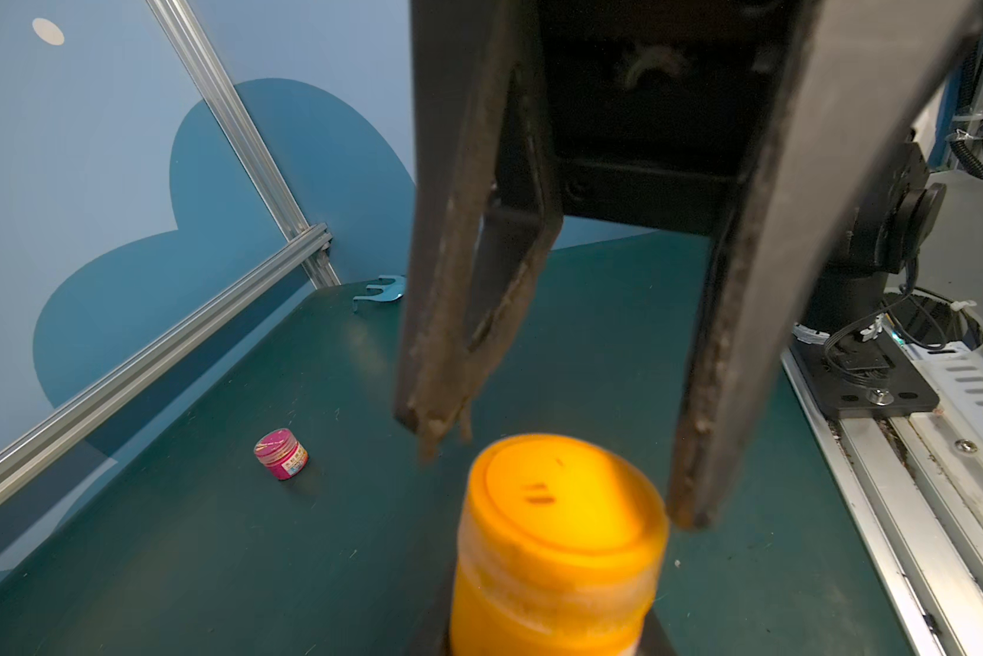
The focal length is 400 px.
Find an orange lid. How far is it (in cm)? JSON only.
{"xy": [559, 500], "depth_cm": 6.5}
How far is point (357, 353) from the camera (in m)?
0.513
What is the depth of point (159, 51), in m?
0.516
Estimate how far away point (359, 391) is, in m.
0.447
